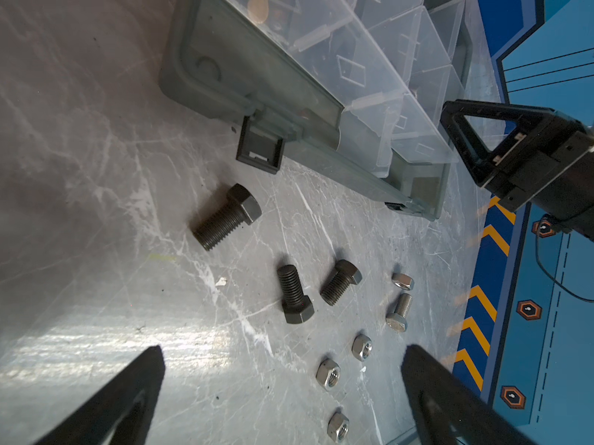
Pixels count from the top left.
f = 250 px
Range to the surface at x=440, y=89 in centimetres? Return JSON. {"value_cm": 24.1}
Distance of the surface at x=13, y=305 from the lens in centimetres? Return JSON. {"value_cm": 10.2}
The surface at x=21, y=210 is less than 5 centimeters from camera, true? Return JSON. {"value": false}
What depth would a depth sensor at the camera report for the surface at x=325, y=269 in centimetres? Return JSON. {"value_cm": 24.5}
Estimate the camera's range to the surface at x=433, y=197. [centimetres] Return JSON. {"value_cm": 29.8}
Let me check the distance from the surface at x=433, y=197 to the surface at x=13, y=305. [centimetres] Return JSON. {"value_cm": 34.8}
